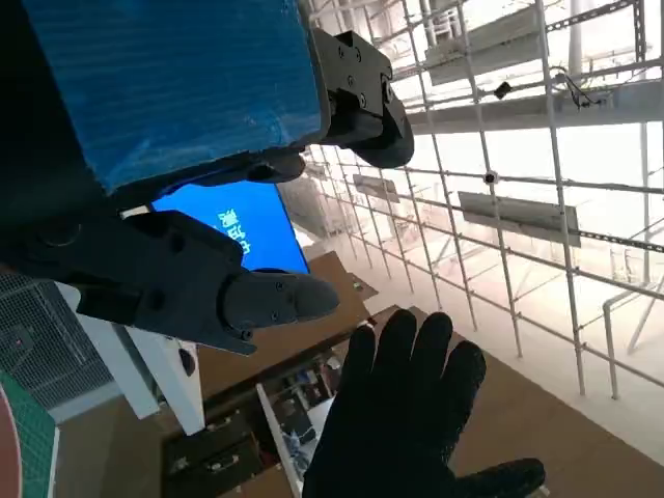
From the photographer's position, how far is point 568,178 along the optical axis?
2.773 metres

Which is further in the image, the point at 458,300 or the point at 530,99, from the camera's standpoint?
the point at 458,300

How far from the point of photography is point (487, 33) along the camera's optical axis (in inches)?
108.25

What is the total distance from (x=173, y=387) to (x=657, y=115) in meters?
2.463

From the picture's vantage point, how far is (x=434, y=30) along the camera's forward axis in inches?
125.98

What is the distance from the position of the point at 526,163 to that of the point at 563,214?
461 mm

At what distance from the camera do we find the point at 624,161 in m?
2.391

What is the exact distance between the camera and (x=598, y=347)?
2933mm

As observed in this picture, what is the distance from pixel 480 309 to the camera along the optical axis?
388.5 centimetres

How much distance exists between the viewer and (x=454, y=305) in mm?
4151

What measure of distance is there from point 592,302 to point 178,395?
2.940 metres

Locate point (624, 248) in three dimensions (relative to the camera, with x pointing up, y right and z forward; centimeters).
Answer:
(2.1, 193.3, 265.5)

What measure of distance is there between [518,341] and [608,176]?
1553 mm

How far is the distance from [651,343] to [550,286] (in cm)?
75.4

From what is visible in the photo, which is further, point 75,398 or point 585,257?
point 585,257

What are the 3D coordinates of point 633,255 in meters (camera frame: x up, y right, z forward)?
(-0.027, 1.980, 2.635)

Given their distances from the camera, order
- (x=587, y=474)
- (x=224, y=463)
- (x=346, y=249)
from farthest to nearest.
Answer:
1. (x=346, y=249)
2. (x=224, y=463)
3. (x=587, y=474)

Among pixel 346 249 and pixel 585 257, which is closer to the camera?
pixel 585 257

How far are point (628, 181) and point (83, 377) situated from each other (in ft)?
9.672

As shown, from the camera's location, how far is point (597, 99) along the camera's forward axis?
87.69 inches

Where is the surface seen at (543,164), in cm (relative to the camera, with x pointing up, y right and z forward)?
(62.2, 151.5, 288.2)

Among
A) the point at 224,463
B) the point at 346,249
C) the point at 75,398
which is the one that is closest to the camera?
the point at 75,398

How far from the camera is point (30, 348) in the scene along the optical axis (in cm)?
130.0
